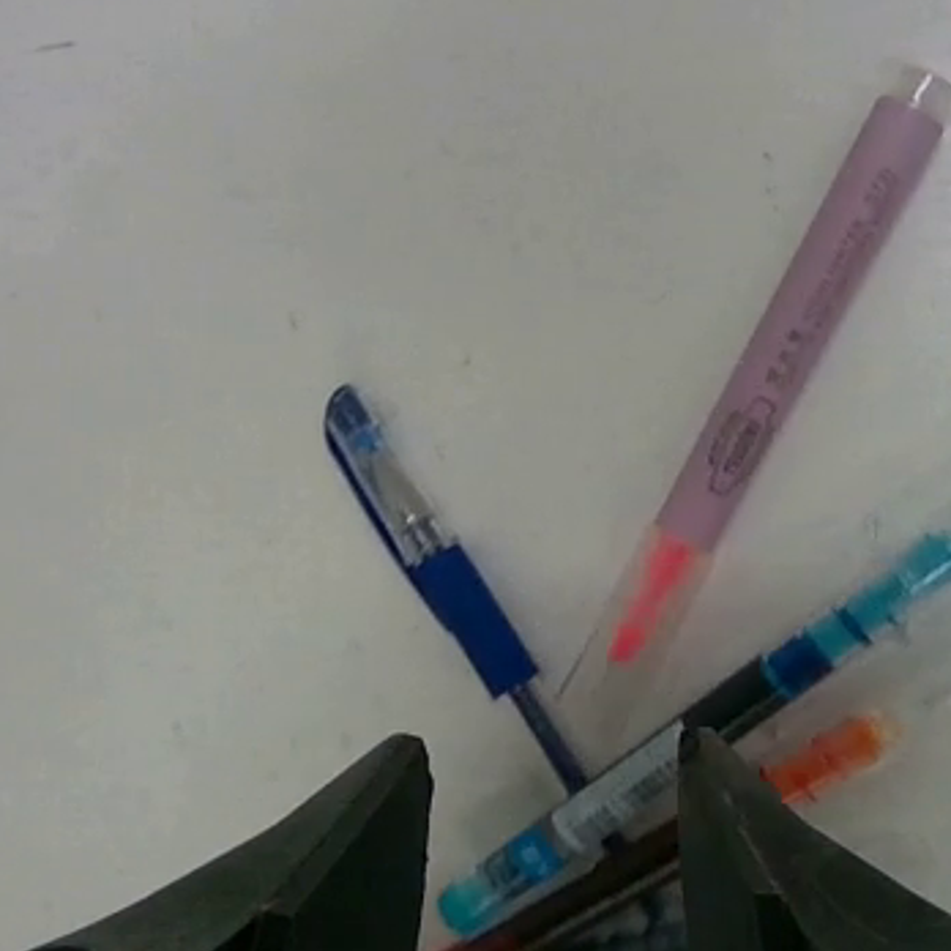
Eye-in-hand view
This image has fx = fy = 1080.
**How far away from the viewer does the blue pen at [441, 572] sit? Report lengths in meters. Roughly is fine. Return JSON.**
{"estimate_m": 0.20}

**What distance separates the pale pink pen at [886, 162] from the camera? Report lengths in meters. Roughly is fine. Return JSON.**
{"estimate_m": 0.17}

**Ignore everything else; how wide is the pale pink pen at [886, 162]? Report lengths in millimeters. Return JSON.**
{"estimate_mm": 11}

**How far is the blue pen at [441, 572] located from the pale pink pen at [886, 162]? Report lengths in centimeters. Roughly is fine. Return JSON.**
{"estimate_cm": 10}

